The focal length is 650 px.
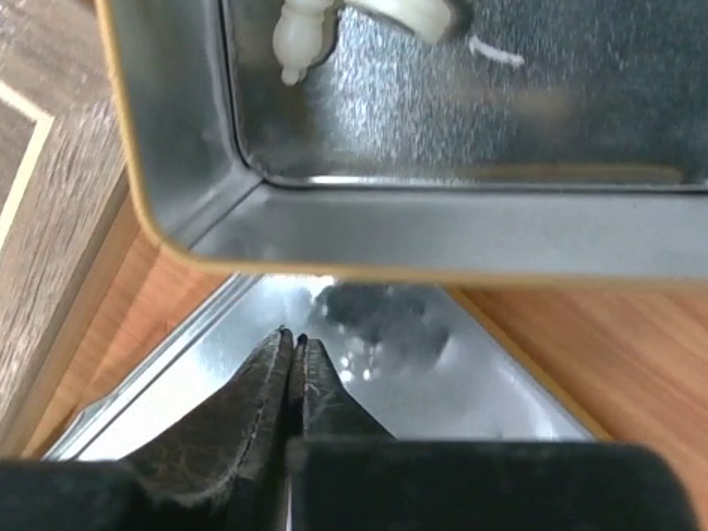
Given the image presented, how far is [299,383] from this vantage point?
10.9 centimetres

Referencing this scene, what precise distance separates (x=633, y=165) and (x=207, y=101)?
88 mm

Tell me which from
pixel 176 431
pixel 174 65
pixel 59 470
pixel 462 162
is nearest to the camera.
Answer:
pixel 59 470

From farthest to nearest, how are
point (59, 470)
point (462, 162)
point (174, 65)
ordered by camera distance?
1. point (462, 162)
2. point (174, 65)
3. point (59, 470)

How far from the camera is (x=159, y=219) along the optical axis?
10.4cm

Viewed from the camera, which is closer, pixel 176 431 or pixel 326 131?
pixel 176 431

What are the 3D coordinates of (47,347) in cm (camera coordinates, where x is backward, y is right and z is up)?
(-14.9, -7.3, -1.9)

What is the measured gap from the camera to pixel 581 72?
0.128 meters

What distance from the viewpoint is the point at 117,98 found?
9.4 centimetres

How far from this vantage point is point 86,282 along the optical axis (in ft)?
0.471

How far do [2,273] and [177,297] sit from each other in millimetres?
42

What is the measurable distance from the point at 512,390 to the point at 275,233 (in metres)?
0.071

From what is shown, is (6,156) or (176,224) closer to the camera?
(176,224)

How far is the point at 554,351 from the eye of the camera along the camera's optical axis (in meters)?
0.154

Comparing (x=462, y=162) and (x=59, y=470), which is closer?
(x=59, y=470)

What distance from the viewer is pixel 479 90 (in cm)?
13.2

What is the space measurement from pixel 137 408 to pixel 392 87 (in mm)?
113

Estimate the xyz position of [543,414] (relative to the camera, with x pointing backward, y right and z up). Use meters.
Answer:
(-0.156, 0.045, -0.036)

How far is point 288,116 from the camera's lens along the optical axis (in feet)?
0.459

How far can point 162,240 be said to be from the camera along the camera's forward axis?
102 millimetres

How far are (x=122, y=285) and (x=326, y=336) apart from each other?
0.186 ft

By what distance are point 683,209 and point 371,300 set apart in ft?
0.221

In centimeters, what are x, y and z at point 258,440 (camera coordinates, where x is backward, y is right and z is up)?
(-8.5, -1.3, -2.3)
